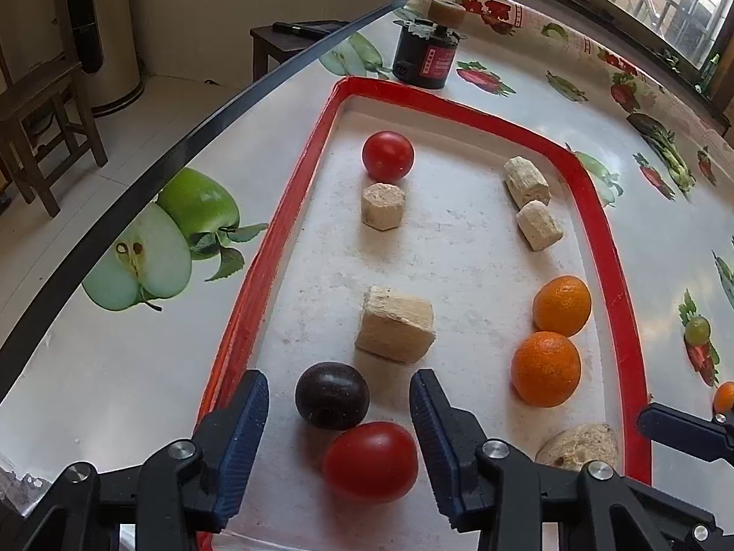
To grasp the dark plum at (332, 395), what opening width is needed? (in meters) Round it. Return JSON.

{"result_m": 0.03}

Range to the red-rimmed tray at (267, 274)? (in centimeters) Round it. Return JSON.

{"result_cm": 16}

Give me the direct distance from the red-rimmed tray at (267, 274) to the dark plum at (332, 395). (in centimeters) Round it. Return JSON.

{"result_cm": 6}

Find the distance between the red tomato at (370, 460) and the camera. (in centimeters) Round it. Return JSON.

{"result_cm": 11}

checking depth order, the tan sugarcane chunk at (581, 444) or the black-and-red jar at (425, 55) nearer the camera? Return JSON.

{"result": "tan sugarcane chunk"}

